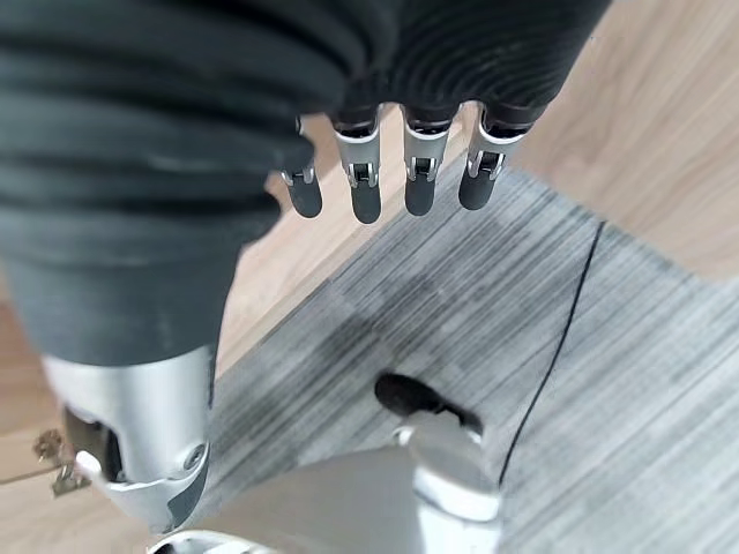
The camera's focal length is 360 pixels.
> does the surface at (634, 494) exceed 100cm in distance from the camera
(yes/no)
No.
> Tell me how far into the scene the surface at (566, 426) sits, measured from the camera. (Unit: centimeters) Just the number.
55.8
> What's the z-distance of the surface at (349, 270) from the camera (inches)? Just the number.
26.8
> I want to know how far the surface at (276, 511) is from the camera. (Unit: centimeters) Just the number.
17.9
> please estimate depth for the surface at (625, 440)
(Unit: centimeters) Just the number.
53.7
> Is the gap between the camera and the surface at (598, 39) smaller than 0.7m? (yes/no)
Yes.
